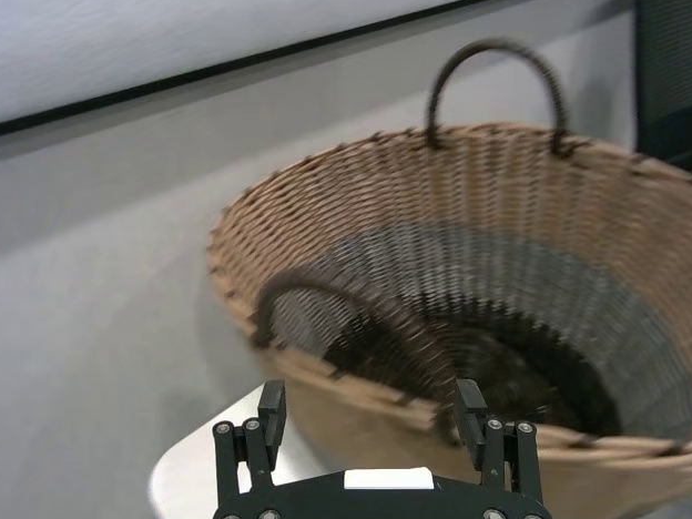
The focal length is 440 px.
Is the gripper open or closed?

The gripper is open.

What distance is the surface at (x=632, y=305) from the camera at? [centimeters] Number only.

39.7

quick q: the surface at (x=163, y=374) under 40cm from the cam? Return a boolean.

false

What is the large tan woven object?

A wicker basket.

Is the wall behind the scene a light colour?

Yes, it is light grey.

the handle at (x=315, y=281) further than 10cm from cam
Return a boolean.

true

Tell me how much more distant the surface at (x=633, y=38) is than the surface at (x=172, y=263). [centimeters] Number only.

35.6

